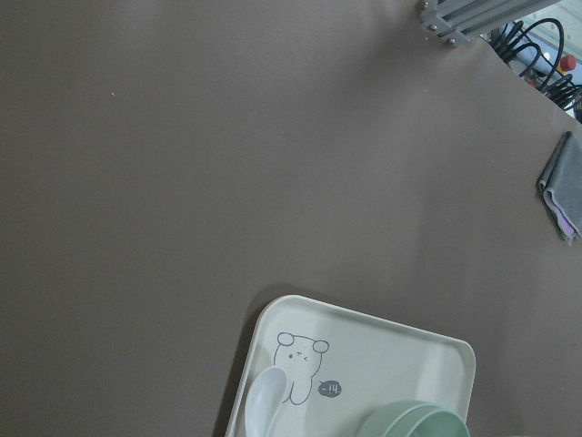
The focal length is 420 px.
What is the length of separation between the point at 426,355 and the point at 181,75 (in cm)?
39.2

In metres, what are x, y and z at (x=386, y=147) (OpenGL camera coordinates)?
(0.104, 0.079, -0.457)

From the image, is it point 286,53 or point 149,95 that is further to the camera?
point 286,53

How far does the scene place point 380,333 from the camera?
0.448 m

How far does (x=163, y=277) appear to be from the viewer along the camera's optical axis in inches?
13.23

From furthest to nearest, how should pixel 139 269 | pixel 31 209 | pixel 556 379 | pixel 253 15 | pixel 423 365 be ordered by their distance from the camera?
pixel 556 379
pixel 423 365
pixel 253 15
pixel 139 269
pixel 31 209

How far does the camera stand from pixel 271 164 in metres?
0.386

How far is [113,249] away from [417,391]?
36.2 cm

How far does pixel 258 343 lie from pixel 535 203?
17.96 inches

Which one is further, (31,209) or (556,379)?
(556,379)

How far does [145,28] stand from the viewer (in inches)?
13.00

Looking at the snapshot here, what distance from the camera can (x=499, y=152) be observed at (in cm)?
55.7

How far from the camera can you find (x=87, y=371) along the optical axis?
0.308 meters

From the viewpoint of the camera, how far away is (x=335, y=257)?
0.421 meters

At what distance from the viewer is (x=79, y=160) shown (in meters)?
0.306

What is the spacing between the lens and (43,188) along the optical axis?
0.294m

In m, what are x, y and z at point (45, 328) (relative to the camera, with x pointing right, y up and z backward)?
(-0.172, -0.075, -0.295)

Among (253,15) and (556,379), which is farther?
(556,379)

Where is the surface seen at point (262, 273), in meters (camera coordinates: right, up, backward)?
(-0.026, -0.048, -0.380)

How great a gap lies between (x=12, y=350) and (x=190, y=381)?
0.429 ft

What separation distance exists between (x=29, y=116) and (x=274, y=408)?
301 millimetres

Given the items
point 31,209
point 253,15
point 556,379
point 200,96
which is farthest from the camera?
point 556,379

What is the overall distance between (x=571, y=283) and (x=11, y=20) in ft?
2.490
